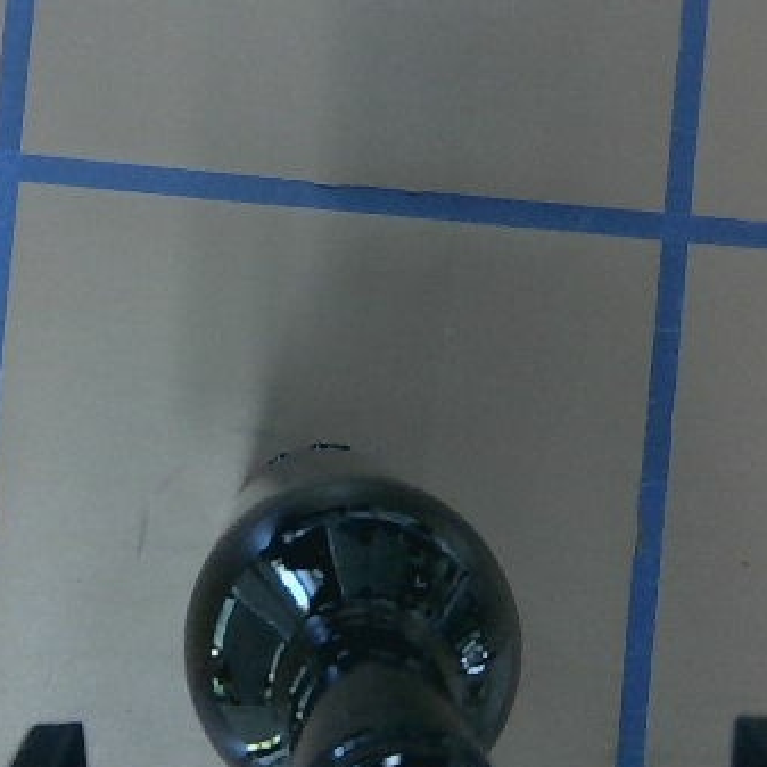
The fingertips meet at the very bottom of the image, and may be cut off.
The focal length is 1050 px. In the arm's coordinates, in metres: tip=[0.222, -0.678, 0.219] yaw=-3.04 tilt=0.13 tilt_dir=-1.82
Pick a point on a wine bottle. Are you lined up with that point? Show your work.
Wine bottle: at (349, 604)
Going straight down, the gripper lands at: (401, 745)
Offset right in the picture ≈ -0.005 m
Offset up in the picture ≈ 0.013 m
Picture right, in the arm's axes = (cos(yaw), sin(yaw)) = (cos(-3.04), sin(-3.04)) = (-0.995, -0.101)
Picture up, in the arm's axes = (-sin(yaw), cos(yaw)) = (0.101, -0.995)
Move = offset right · picture right + offset up · picture up = -0.005 · (-0.995, -0.101) + 0.013 · (0.101, -0.995) = (0.006, -0.012) m
Goal = tip + move = (0.222, -0.678) + (0.006, -0.012) = (0.228, -0.690) m
Length of the move = √(0.006² + (-0.012)²) = 0.013 m
Lined up (within 0.02 m)? 0.013 < 0.02, so yes
